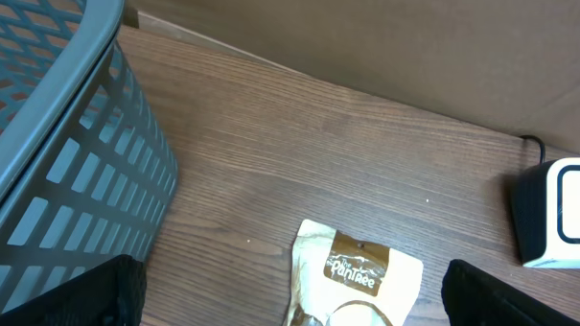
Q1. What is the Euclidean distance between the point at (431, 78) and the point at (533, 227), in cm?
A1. about 22.0 centimeters

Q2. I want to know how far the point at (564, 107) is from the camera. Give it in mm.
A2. about 378 millimeters

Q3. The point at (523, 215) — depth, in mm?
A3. about 378 millimeters

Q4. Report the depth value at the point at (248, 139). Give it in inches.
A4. about 17.5 inches

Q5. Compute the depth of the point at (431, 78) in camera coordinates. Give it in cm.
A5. about 42.0 centimeters

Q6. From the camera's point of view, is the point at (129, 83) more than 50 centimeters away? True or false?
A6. false

